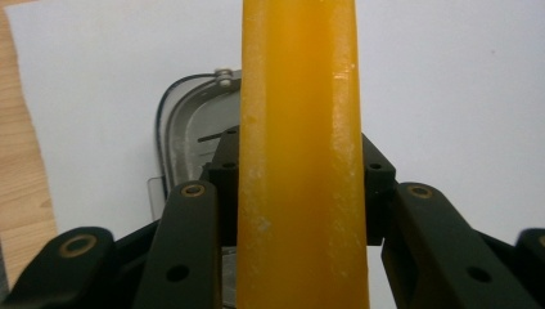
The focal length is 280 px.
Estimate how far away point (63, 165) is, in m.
0.174
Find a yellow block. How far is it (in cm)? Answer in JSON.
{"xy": [301, 267], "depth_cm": 6.9}
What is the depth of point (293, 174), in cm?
7.3
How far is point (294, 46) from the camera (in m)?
0.077
